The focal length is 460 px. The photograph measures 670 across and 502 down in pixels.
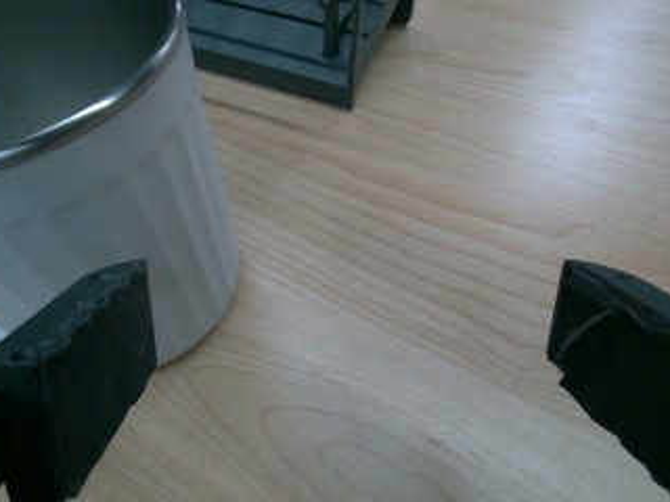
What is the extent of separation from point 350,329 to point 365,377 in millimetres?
18

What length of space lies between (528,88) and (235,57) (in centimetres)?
15.8

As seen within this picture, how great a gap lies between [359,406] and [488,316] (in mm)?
59

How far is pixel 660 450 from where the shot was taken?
0.229 feet

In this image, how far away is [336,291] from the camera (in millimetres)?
174

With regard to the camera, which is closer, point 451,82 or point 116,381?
point 116,381

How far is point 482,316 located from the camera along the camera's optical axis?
0.169 m

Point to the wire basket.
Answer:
(310,40)

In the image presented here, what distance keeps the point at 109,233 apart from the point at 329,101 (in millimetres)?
167

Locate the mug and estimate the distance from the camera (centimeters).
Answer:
(49, 197), 8.8 centimeters

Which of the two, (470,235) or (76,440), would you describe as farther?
(470,235)

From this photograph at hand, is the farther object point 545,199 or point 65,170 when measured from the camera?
point 545,199

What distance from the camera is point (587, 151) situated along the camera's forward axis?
0.721 feet

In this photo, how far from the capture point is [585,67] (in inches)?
10.20

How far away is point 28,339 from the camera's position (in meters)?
0.060

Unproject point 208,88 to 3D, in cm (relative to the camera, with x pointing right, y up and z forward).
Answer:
(-7.0, 8.9, 24.7)

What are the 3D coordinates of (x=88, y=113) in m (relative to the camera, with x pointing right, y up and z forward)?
(-0.046, 0.026, 0.083)

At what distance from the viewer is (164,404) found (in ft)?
0.486

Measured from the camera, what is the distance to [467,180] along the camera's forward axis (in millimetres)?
208
